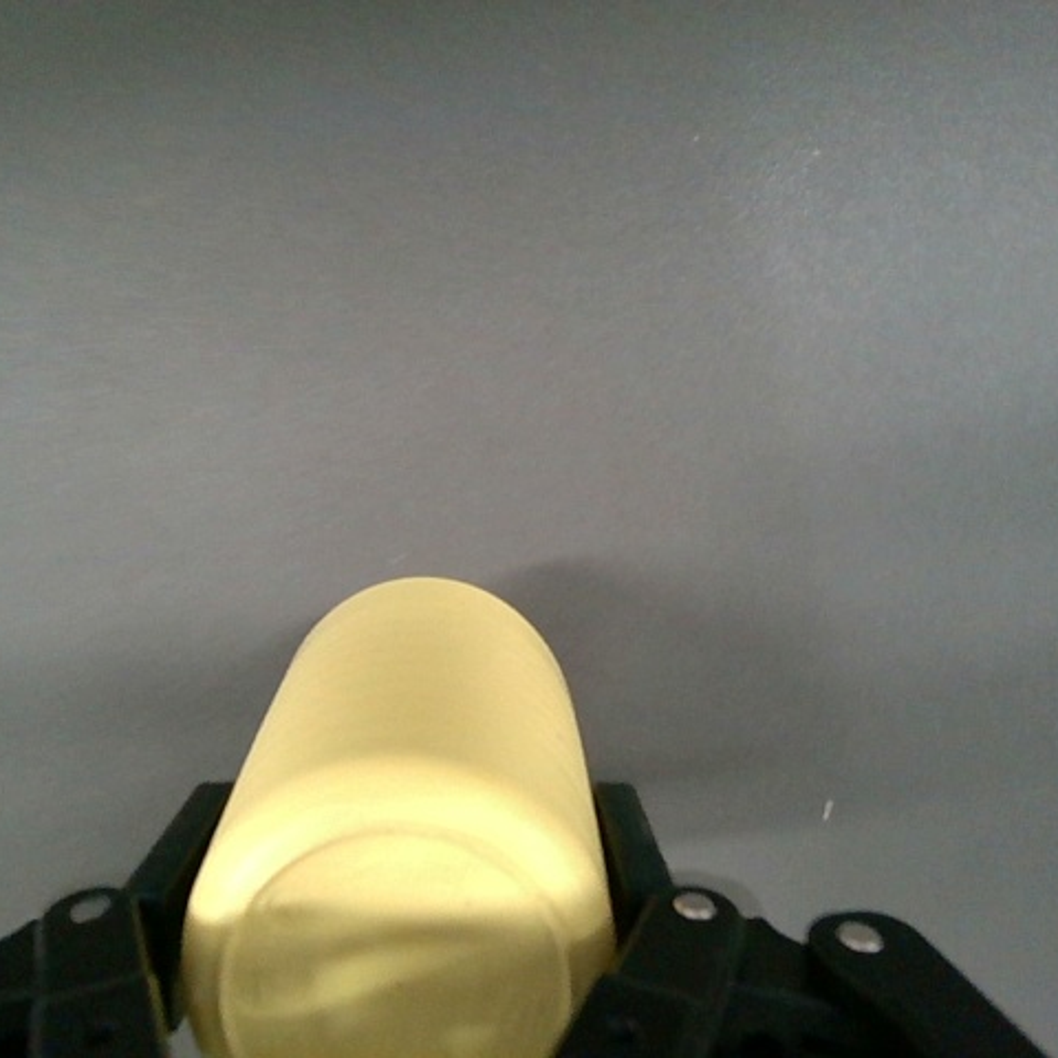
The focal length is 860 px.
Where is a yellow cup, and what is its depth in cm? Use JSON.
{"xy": [400, 902], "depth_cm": 10.4}
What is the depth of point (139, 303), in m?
0.232
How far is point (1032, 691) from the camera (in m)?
0.233
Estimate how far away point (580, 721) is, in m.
0.239
